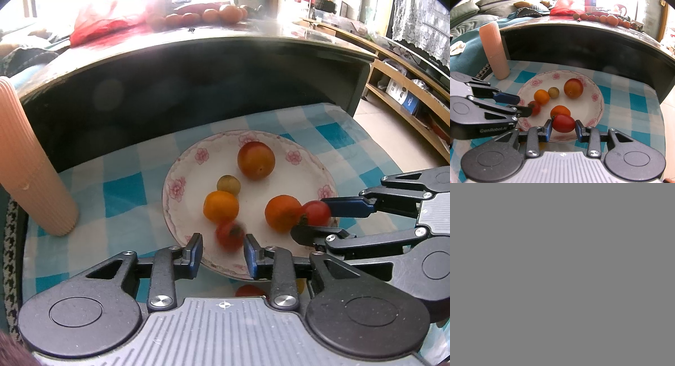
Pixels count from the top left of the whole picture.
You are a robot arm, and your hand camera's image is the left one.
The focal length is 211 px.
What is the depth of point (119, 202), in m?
0.229
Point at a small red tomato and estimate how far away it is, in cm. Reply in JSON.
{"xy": [229, 235], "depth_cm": 17.4}
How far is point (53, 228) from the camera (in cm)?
17.7
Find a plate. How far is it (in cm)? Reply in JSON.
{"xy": [298, 160], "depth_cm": 24.4}
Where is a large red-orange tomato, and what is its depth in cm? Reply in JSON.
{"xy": [256, 160], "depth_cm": 22.1}
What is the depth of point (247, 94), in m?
0.286
